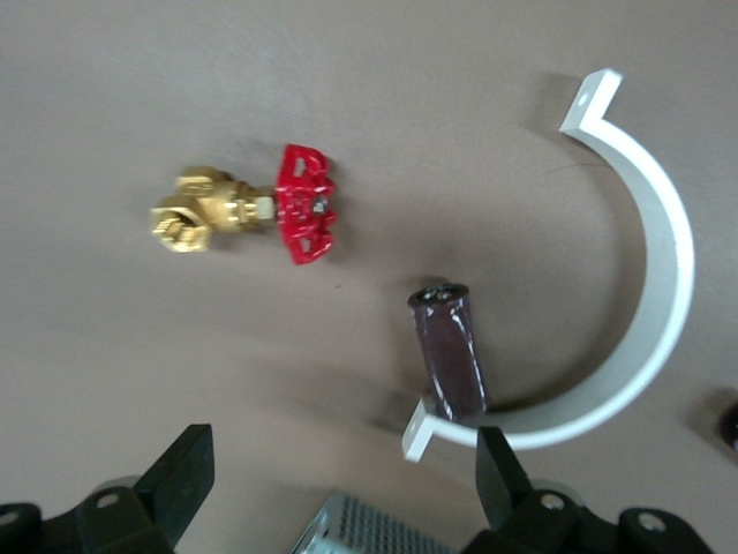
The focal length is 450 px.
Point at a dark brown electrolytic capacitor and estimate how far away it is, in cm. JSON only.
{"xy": [449, 352], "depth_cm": 21.3}
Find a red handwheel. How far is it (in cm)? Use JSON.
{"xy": [305, 207], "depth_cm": 18.1}
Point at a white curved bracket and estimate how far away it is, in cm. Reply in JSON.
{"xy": [657, 289], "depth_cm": 21.4}
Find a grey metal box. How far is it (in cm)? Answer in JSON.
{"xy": [370, 531], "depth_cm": 24.7}
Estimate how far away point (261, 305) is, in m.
0.233
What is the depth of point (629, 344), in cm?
22.7
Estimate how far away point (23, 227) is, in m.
0.225
